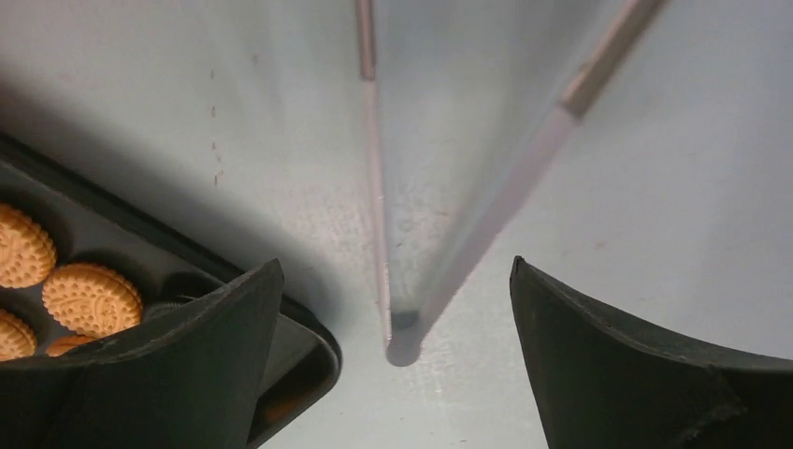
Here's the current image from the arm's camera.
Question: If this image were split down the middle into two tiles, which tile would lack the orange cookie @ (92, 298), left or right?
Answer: right

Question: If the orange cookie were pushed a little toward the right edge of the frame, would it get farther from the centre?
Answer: no

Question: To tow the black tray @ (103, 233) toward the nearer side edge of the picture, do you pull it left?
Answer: yes

